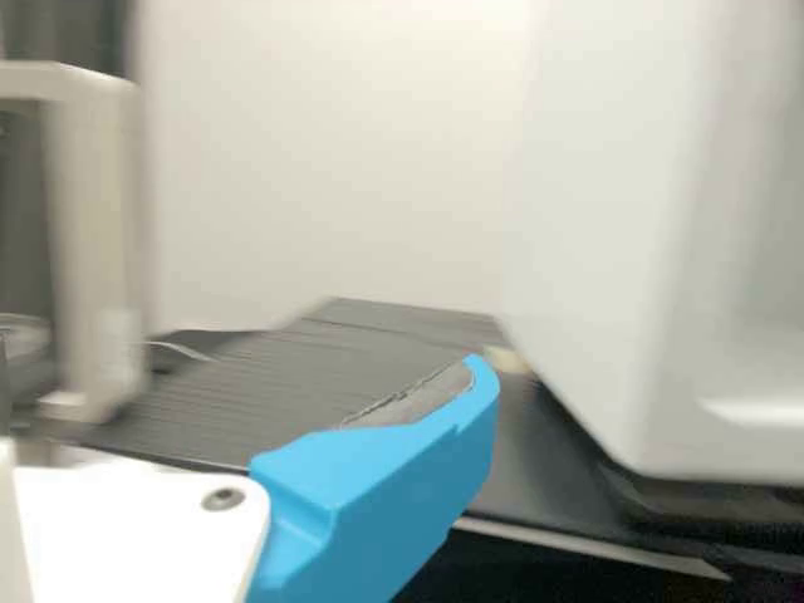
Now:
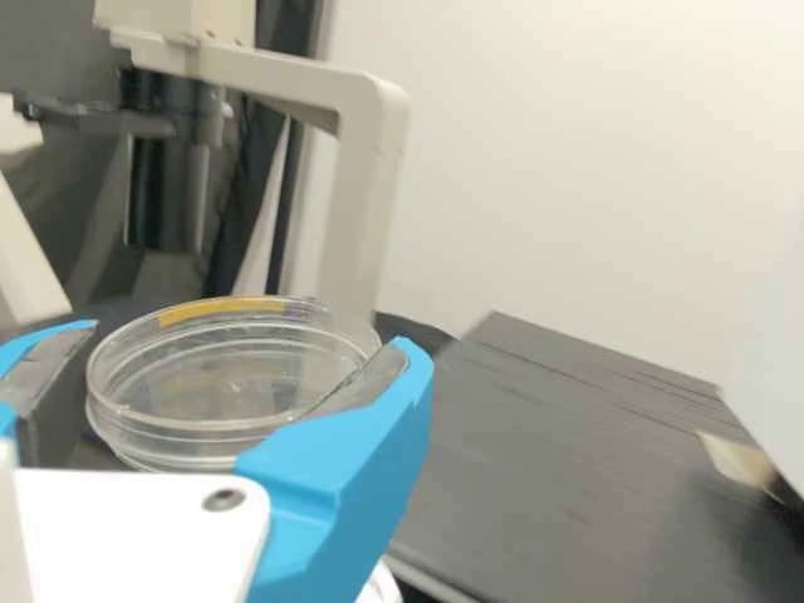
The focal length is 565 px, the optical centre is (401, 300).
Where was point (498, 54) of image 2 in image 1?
[291, 71]
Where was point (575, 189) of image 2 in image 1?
[387, 180]
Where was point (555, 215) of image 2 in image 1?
[375, 207]
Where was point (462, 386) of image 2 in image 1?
[272, 351]
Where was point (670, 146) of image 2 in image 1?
[455, 129]
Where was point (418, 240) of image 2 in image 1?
[258, 254]
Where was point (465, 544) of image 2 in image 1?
[237, 451]
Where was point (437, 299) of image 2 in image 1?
[288, 306]
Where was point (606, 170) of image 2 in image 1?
[408, 159]
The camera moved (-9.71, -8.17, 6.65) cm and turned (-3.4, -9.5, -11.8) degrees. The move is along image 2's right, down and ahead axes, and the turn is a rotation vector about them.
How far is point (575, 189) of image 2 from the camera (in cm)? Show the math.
Match in image 1: (387, 180)
Lens distortion: small
With the camera's turn undone = (387, 180) rotated by (3.4, 9.5, 11.8) degrees = (510, 152)
Disparity in x = 510 - 575 = -65 px
Pixels from centre = 510 - 401 = 109 px
Depth = (focal length · move right - pixels from centre · move ahead) / disparity = (565 · (-9.71) - 109 · 6.65) / (-65) = (-5486.15 - 724.85) / (-65) = -6211 / (-65) = 95.6 cm
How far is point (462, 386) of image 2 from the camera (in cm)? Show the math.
Match in image 1: (272, 351)
Lens distortion: small
With the camera's turn undone = (272, 351) rotated by (3.4, 9.5, 11.8) degrees = (363, 299)
Disparity in x = 363 - 462 = -99 px
Pixels from centre = 363 - 401 = -38 px
Depth = (focal length · move right - pixels from centre · move ahead) / disparity = (565 · (-9.71) - (-38) · 6.65) / (-99) = (-5486.15 - (-252.7)) / (-99) = -5233.45 / (-99) = 52.9 cm
